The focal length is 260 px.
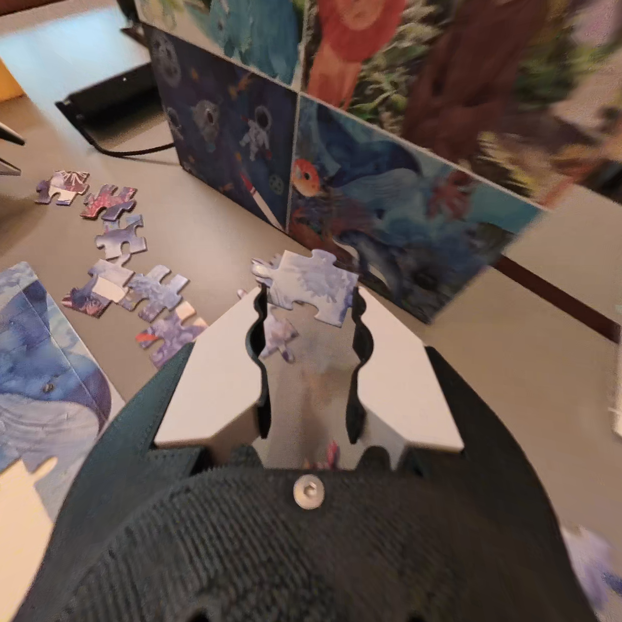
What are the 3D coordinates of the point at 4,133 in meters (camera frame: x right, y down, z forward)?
(-0.272, -0.157, 0.232)

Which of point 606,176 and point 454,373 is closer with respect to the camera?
point 454,373

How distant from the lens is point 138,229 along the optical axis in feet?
0.812

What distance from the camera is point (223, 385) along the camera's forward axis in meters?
0.076

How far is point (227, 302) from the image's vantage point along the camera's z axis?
0.218m

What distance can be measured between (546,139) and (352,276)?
10.0cm

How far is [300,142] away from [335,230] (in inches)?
2.58

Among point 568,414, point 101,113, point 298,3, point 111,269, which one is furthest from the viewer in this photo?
point 101,113

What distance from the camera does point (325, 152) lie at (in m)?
0.173

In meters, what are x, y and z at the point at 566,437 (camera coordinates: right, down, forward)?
(0.179, 0.088, 0.183)

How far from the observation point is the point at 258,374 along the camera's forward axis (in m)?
0.079

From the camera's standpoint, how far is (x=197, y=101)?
0.209m

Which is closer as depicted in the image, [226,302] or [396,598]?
[396,598]

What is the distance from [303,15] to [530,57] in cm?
10.9

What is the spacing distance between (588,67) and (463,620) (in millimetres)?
160

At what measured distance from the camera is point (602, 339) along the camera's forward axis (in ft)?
0.709

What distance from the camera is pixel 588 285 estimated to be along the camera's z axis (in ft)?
0.785
